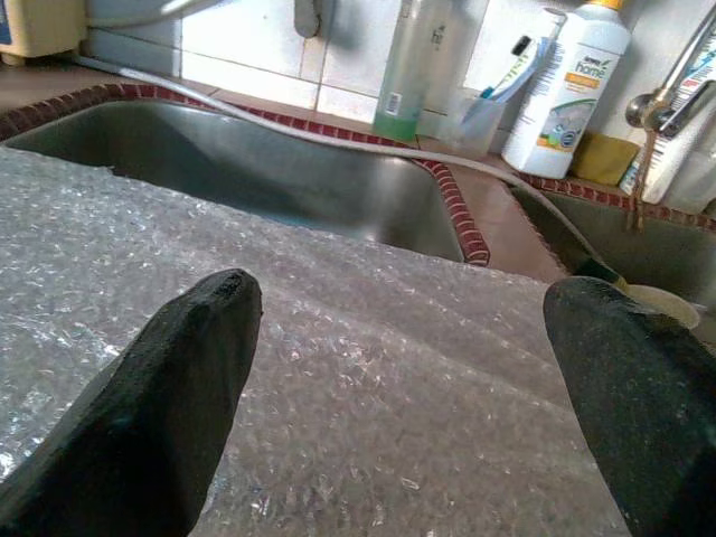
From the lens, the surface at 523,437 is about 17.5 cm away.
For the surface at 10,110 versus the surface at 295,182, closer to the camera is the surface at 10,110.
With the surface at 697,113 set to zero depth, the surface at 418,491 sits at -39.6 cm.
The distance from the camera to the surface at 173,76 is 60.0 cm.
